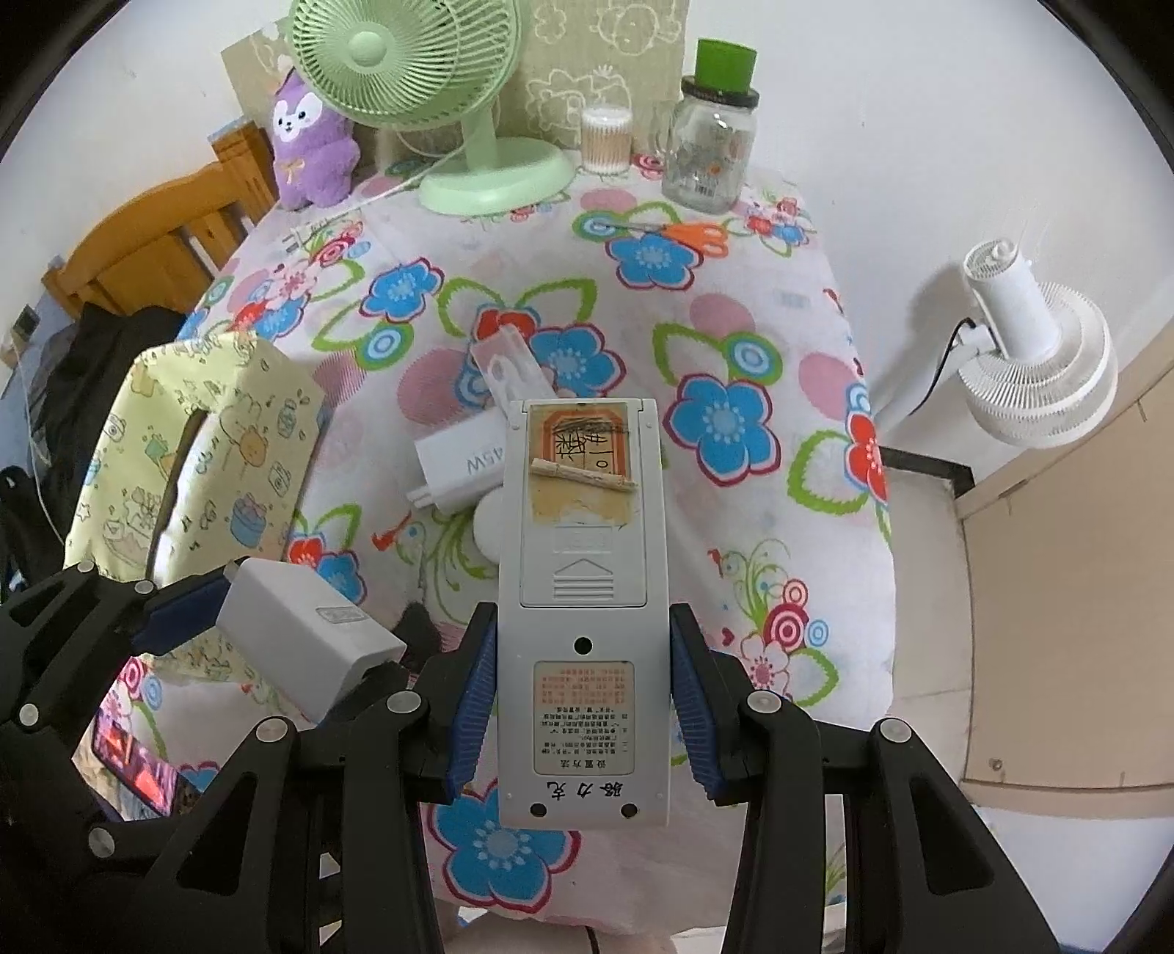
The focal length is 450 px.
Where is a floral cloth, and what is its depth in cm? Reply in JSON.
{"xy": [629, 293], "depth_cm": 33.2}
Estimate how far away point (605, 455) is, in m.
0.123
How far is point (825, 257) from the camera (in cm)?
36.4
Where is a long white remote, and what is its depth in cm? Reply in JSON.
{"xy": [585, 684], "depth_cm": 10.5}
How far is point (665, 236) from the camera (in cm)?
36.3
